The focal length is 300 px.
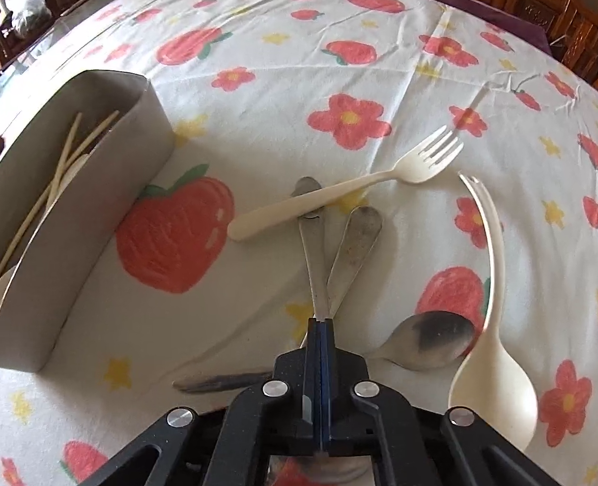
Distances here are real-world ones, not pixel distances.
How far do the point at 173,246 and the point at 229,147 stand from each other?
0.075 metres

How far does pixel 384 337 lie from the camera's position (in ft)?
0.458

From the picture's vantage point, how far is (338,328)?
142 mm

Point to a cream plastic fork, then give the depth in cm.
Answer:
(330, 195), 16.8 cm

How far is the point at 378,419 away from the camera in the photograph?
0.219ft

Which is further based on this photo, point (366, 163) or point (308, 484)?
point (366, 163)

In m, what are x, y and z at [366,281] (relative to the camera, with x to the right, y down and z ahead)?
(0.035, 0.020, 0.151)

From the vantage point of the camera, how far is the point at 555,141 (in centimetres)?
19.7

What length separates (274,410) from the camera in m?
0.074

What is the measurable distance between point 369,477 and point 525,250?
0.535 ft

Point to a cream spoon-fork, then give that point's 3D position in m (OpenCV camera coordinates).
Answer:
(493, 316), at (0.099, 0.037, 0.129)

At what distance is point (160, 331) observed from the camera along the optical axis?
0.144m

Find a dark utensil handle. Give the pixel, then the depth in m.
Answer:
(223,380), 0.133 m

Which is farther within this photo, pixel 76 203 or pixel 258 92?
pixel 258 92

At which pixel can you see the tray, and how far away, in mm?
(90, 227), 147 mm

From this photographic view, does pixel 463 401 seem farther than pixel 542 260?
No

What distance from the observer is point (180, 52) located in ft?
0.835

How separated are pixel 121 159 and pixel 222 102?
0.097 meters

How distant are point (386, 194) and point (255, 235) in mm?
80

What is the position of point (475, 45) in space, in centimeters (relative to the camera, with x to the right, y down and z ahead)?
(20.6, -24.2, 26.0)

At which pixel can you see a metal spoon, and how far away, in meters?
(314,242), 0.160 meters

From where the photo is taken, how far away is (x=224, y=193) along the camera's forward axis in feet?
0.578
